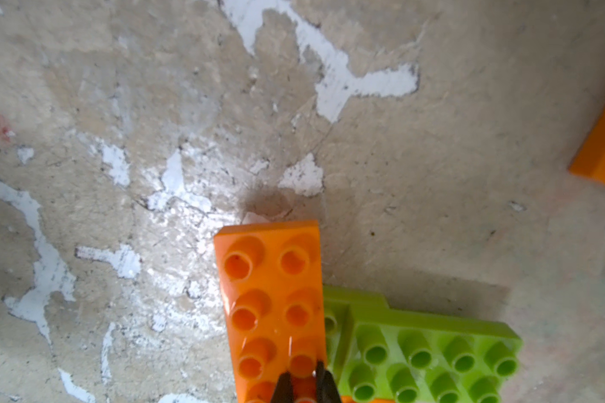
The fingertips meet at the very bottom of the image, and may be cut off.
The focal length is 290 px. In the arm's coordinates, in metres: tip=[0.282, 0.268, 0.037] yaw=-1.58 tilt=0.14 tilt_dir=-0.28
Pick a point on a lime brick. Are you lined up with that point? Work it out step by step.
Lime brick: pixel (430, 364)
Spot straight below the gripper: (303, 389)
Gap right in the image ≈ 0.042 m
Gap up in the image ≈ 0.008 m
Image right, in the arm's axes = (cos(yaw), sin(yaw)) = (cos(-1.58), sin(-1.58)) = (-0.009, -1.000)
Image up, in the arm's axes = (-sin(yaw), cos(yaw)) = (1.000, -0.009)
Move = gap right * image right + gap up * image up = 0.042 * (-0.009, -1.000) + 0.008 * (1.000, -0.009) = (0.008, -0.042) m
Target = tip + move = (0.282, 0.268) + (0.008, -0.042) = (0.290, 0.226) m
Distance to move = sqrt(0.008^2 + (-0.042)^2) = 0.043 m
Lined up (within 0.02 m)? 0.043 >= 0.02, so no
